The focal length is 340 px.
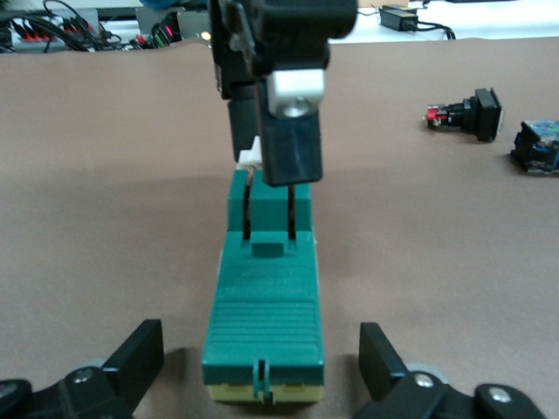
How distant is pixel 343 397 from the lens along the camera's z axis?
0.134m

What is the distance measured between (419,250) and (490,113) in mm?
177

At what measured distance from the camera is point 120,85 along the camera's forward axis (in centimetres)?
46.1

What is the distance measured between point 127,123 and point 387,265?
304 millimetres

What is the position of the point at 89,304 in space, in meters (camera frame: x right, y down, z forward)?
(-0.099, 0.047, 0.172)

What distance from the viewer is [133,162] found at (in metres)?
0.288

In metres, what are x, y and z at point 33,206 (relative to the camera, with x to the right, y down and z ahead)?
(-0.178, -0.005, 0.241)

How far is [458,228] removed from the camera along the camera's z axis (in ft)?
0.703

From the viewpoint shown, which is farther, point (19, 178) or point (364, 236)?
point (19, 178)

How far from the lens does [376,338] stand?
13.4cm

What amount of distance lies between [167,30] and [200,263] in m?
0.703

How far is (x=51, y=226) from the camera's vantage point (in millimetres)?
222

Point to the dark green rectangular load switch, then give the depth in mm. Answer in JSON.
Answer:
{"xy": [263, 306], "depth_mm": 132}

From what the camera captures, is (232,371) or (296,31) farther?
(232,371)

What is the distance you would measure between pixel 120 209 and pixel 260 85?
0.558 ft

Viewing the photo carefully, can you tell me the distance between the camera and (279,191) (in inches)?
6.50

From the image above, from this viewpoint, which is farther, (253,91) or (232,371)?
(253,91)

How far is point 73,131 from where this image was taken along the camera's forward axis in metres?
0.344
